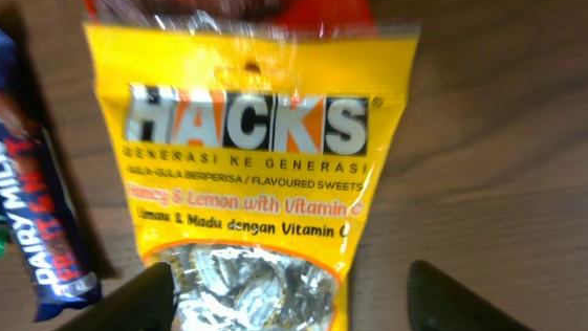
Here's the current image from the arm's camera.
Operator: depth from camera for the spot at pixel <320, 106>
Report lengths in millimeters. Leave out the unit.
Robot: 118
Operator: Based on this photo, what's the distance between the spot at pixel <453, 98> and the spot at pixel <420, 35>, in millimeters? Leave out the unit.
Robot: 28
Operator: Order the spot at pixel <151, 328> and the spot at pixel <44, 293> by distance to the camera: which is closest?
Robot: spot at pixel <151, 328>
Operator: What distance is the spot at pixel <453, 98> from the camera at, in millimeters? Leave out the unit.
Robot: 135
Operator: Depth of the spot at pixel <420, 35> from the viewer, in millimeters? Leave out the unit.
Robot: 129
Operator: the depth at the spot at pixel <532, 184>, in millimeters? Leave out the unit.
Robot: 141
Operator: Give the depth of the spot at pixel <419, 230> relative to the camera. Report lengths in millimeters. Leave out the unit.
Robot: 153
